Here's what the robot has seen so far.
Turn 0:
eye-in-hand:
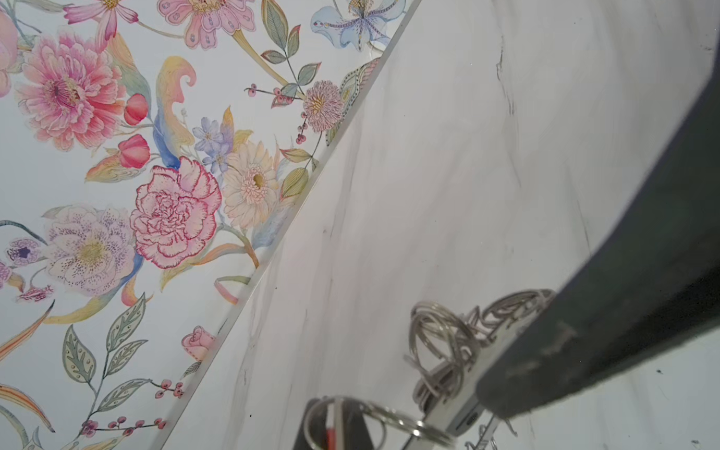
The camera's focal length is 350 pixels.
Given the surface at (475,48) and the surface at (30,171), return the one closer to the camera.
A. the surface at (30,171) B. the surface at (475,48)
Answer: A
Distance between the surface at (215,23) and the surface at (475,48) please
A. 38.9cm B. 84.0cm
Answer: A
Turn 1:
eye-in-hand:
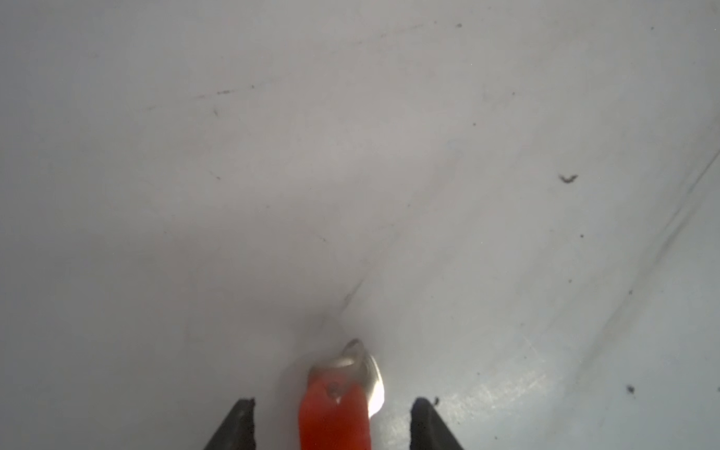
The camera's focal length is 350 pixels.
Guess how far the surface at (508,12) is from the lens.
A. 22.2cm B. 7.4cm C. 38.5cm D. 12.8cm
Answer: D
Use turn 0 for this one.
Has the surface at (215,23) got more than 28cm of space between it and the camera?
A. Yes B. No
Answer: A
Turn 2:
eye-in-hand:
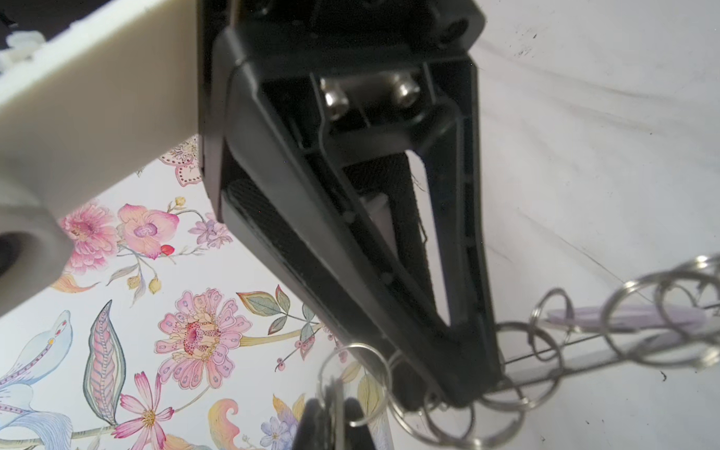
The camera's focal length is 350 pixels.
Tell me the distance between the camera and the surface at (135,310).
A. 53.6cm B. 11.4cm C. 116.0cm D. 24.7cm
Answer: A
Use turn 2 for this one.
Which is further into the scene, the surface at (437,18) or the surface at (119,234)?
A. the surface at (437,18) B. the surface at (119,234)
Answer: B
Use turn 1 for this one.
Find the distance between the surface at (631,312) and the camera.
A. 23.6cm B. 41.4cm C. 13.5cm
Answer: C
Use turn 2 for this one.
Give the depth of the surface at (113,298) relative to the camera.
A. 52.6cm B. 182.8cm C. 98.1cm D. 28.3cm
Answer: A
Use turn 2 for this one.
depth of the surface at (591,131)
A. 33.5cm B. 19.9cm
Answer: A
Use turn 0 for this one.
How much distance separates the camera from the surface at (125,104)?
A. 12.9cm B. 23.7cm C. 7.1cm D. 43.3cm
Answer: D
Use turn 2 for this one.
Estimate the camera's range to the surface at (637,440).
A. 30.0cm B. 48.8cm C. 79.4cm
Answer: A
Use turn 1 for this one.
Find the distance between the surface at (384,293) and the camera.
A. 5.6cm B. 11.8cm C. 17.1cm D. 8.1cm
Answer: B
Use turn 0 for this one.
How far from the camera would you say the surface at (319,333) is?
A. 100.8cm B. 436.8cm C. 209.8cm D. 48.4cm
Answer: D
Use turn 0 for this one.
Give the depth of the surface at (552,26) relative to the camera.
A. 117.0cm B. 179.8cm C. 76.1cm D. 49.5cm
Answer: D
